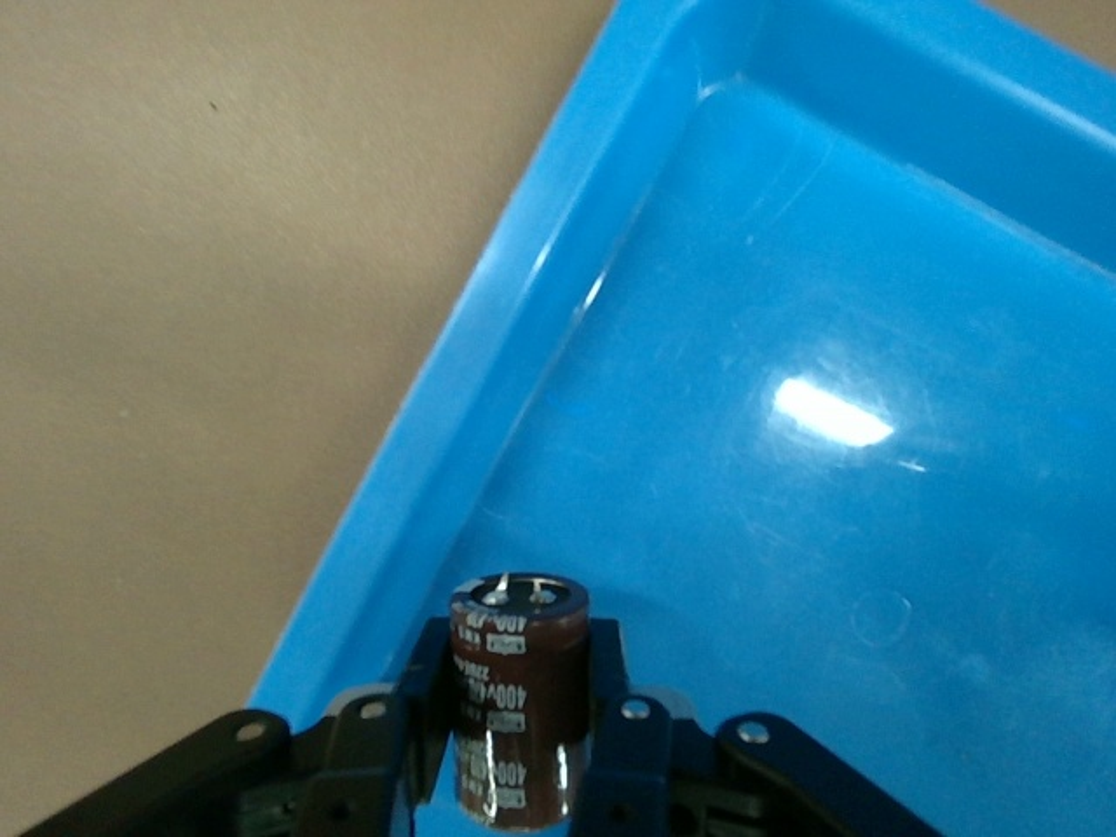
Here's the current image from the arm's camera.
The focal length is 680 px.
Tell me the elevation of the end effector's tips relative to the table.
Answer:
~2.7 cm
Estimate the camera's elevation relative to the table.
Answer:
~18.6 cm
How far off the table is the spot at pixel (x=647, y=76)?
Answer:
~3.1 cm
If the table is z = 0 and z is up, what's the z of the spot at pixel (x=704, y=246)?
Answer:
~0.0 cm
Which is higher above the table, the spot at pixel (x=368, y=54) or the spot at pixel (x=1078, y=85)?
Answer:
the spot at pixel (x=1078, y=85)
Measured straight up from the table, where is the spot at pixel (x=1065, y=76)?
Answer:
~3.0 cm
